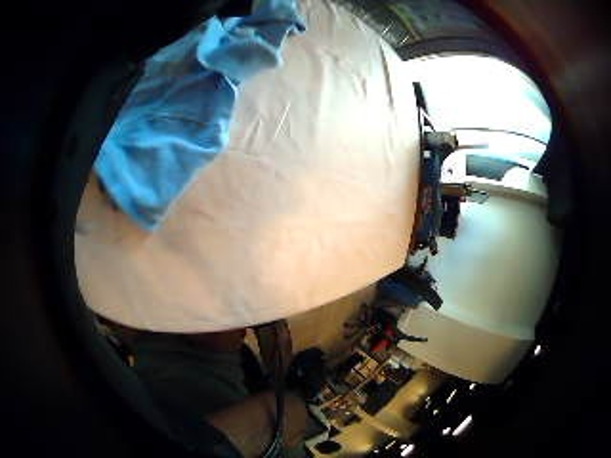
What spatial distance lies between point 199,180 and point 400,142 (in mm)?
360

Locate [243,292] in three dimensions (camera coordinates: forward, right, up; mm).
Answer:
(145, -74, -96)

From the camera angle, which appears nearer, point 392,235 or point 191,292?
point 191,292

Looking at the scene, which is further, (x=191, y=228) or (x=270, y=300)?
(x=270, y=300)

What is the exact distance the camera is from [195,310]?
116mm

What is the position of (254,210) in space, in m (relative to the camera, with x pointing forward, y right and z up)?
(0.143, -0.054, -0.002)

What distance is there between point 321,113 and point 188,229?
199mm

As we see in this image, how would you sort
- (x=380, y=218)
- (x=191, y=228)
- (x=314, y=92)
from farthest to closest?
(x=380, y=218) → (x=314, y=92) → (x=191, y=228)

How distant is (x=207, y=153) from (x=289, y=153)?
0.275 feet

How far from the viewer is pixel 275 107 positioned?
0.454ft

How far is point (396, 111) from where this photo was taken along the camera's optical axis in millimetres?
258

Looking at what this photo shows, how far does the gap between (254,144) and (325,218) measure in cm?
12.1

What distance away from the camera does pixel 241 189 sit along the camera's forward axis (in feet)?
0.44

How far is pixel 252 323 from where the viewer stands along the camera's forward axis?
0.15 meters

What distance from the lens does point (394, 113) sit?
0.833 ft

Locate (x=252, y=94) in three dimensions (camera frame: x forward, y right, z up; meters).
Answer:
(0.124, -0.058, 0.120)

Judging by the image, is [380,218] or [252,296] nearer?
[252,296]

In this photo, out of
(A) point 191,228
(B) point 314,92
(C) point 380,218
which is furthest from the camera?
(C) point 380,218

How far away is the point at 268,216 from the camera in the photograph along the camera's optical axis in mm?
151

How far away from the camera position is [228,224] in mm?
131

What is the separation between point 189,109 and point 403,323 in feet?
8.98

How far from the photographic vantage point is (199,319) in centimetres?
11.8

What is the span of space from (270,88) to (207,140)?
0.10m
